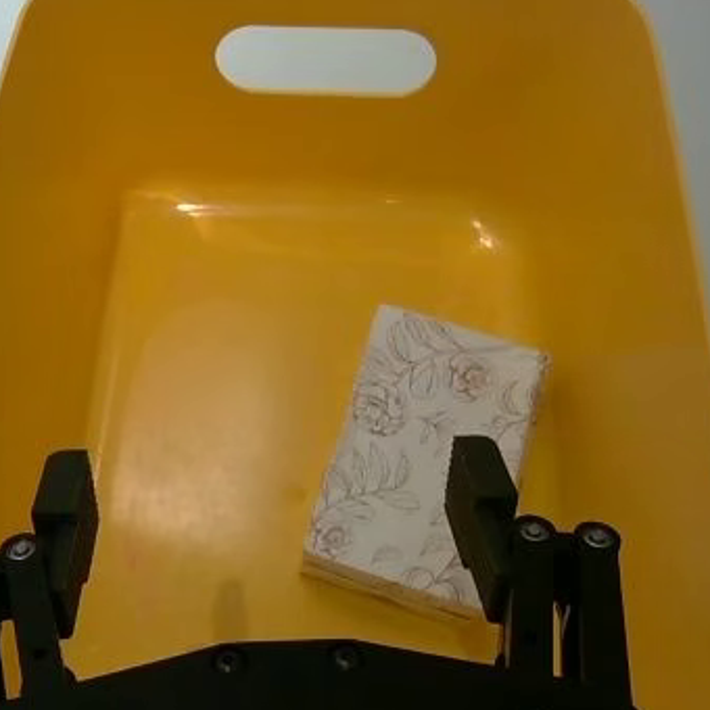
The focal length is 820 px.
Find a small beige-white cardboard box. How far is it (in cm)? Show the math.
Position in the image: (424, 439)
Opposite edges: (387, 596), (464, 327)
Span in pixels = √((464 - 387)² + (596 - 327)²) = 280 px
Physical span ≈ 10.2 cm
Depth = focal length × physical span / span in pixels = 820 × 10.2 / 280 = 29.9 cm
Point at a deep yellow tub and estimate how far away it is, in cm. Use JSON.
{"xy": [9, 264], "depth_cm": 26.5}
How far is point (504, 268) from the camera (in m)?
0.340
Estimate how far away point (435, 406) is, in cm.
29.4
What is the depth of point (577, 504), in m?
0.278
